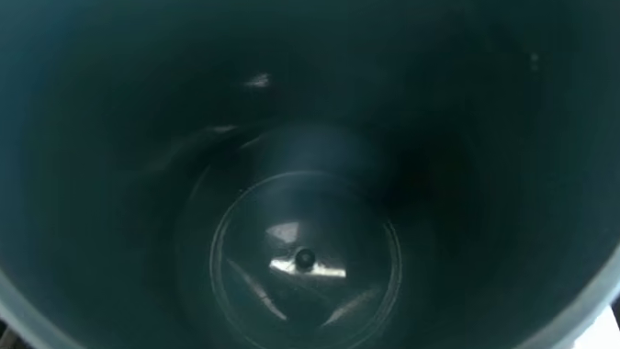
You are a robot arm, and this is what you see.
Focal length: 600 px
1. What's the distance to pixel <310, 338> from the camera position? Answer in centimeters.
13.1 centimeters.
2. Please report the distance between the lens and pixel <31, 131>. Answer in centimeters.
7.2 centimeters.
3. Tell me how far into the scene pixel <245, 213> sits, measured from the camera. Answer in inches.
5.5 inches.
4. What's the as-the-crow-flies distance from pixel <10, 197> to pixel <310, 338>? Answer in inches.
3.2 inches.
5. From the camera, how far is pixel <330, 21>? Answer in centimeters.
10.2 centimeters.
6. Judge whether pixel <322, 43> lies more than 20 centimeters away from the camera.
No.
